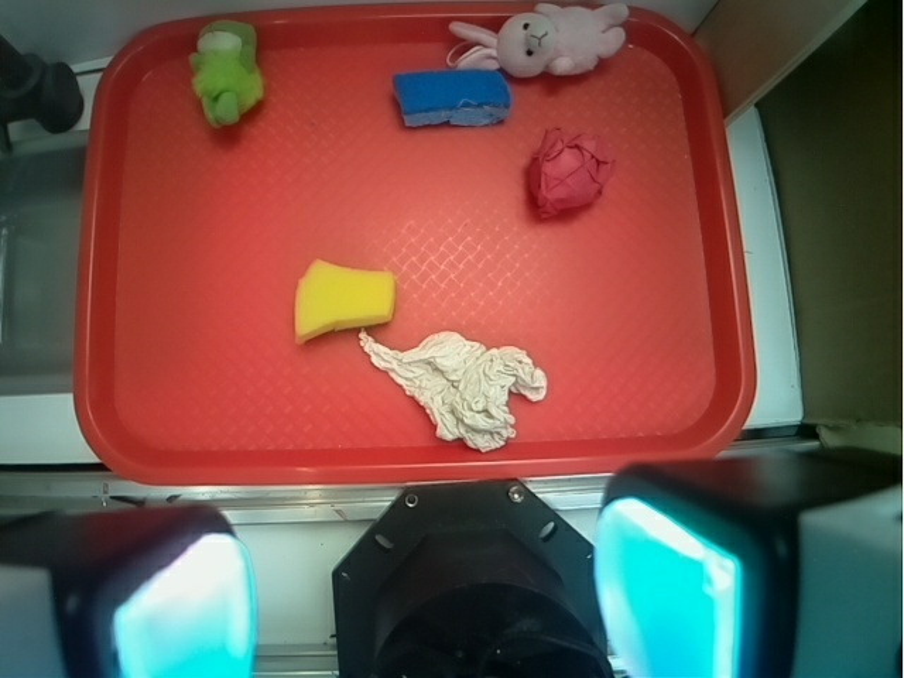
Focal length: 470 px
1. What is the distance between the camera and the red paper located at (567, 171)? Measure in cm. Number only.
28.7
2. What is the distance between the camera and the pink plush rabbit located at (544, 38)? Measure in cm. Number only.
28.7
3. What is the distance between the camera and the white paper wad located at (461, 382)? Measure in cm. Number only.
28.6
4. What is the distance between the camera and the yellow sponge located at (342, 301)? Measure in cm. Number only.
28.4
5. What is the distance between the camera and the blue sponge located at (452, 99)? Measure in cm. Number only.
29.6
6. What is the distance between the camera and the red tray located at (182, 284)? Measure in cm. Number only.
29.6
